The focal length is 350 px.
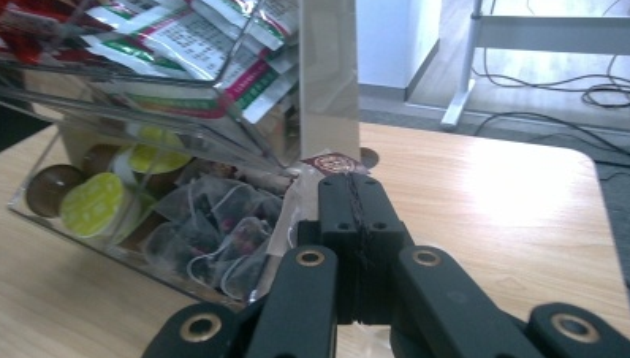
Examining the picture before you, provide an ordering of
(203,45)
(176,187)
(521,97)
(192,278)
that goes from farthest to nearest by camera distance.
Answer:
1. (521,97)
2. (176,187)
3. (192,278)
4. (203,45)

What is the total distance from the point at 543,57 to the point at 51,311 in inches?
100.04

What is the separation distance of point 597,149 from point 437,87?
32.11 inches

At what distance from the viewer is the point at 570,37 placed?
147.7 cm

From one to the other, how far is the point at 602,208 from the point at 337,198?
0.353 meters

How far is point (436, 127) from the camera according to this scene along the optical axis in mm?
1673

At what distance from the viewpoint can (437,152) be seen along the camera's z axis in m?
0.419

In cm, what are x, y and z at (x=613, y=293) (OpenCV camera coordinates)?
(22.8, 8.8, 25.9)

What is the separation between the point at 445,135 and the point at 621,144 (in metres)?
1.493

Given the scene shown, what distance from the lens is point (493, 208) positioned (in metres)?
0.339

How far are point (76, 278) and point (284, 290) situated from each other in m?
0.358

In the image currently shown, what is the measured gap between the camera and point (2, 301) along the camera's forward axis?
318 mm

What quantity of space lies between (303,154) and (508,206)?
0.246 metres

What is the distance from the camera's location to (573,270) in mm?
277

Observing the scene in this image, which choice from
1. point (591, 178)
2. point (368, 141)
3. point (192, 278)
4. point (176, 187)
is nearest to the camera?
point (192, 278)

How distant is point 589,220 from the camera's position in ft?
1.033

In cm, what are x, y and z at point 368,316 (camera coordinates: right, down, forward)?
(1.3, 3.3, 8.3)

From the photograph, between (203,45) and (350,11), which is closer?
(203,45)

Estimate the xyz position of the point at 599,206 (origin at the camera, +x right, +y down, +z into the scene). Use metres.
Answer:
(0.274, 0.027, 0.326)

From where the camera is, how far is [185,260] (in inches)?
10.36

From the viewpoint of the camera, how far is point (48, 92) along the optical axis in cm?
21.8

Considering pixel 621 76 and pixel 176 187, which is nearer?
pixel 176 187
